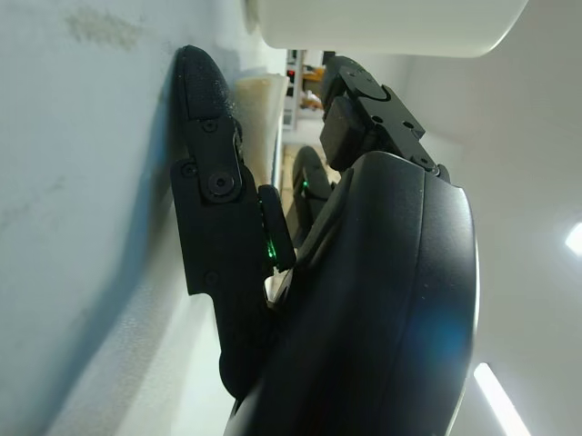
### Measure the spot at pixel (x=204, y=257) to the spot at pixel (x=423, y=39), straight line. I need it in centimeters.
Close to 19.5 centimeters.

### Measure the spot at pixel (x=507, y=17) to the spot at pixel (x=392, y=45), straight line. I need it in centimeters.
Close to 6.5 centimeters.

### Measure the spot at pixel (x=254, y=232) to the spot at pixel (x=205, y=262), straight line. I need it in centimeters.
Close to 1.5 centimeters.

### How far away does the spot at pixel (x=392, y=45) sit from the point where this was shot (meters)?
About 0.183 meters.

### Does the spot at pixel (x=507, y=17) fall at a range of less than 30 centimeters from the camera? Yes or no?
yes

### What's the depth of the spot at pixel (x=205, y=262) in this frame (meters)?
Maybe 0.074 meters.

